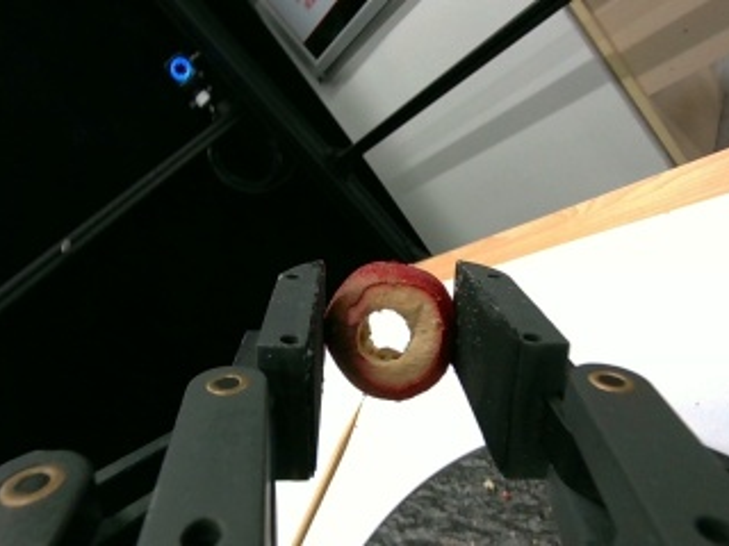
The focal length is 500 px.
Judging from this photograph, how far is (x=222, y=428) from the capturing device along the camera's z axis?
5.9cm

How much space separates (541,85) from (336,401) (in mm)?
1196

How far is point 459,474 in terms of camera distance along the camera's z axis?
0.256 m

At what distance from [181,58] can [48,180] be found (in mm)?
515

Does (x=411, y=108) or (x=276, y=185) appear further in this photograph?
(x=276, y=185)

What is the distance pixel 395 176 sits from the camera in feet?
5.718

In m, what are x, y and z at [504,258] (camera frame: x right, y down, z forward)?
(0.134, -0.014, 0.478)

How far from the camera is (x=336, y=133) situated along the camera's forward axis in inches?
59.53

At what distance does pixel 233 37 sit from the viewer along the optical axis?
4.464 feet

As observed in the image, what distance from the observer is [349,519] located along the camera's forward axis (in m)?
0.325

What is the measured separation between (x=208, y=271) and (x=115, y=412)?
421 millimetres

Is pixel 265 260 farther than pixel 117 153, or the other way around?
pixel 265 260

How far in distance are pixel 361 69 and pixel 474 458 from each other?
1.456m

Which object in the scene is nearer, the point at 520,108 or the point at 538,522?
the point at 538,522

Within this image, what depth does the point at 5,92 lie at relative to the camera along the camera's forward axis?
1.116 metres

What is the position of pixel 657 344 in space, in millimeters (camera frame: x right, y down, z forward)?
(151, 37, 259)

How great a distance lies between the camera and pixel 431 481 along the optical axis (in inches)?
10.40

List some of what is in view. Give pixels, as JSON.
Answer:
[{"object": "red fruit ring", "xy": [390, 333]}]
